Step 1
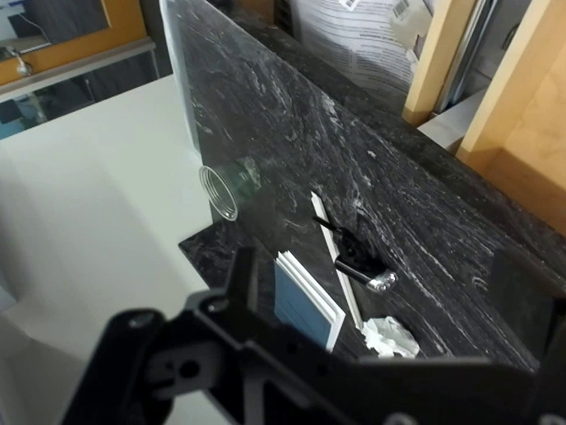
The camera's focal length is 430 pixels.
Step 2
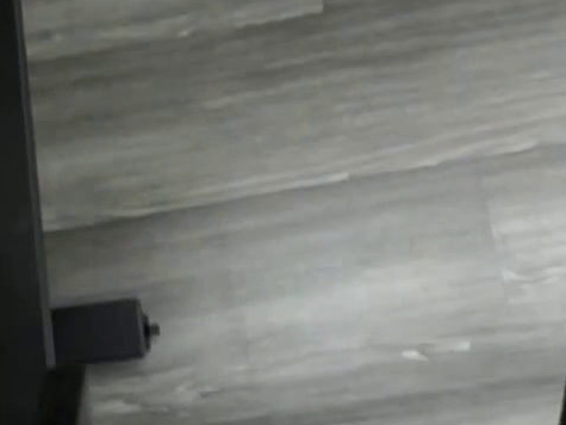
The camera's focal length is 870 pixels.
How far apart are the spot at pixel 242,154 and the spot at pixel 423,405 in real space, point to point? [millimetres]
The segment joining the spot at pixel 242,154 and the spot at pixel 423,405 has a length of 410 mm.

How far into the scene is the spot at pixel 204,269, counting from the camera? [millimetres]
Judging by eye, the spot at pixel 204,269 is 1164 mm from the camera.

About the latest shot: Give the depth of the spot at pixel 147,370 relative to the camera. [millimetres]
Looking through the camera, the spot at pixel 147,370 is about 1117 mm away.

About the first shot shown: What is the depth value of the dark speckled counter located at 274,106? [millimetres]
The distance from the camera to the dark speckled counter located at 274,106 is 574 mm.

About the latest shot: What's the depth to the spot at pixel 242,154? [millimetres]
The spot at pixel 242,154 has a depth from the camera of 1212 mm.

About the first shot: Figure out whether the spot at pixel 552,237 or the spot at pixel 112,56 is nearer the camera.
In the depth comparison of the spot at pixel 112,56 and the spot at pixel 552,237, the closer one is the spot at pixel 552,237.

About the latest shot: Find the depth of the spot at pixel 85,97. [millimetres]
The spot at pixel 85,97 appears at a camera distance of 1206 mm.

